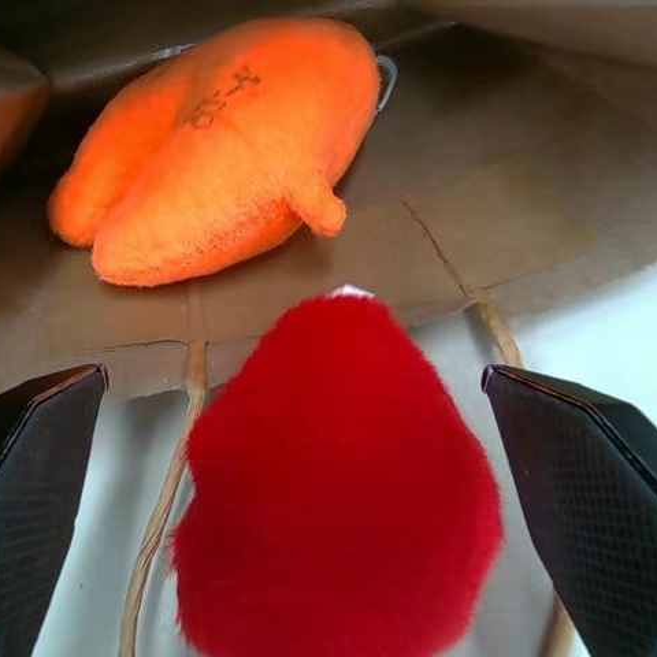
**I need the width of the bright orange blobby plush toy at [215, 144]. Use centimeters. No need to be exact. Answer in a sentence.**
The breadth of the bright orange blobby plush toy at [215, 144] is about 11 cm.

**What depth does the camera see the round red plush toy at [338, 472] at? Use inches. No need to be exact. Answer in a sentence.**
Relative to the camera, the round red plush toy at [338, 472] sits at a depth of 4 in.

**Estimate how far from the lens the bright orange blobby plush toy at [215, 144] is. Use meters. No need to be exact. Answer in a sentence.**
From where the picture was taken, the bright orange blobby plush toy at [215, 144] is about 0.15 m away.

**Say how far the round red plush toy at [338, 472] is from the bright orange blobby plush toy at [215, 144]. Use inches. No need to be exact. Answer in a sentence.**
The Euclidean distance from the round red plush toy at [338, 472] to the bright orange blobby plush toy at [215, 144] measures 4 in.

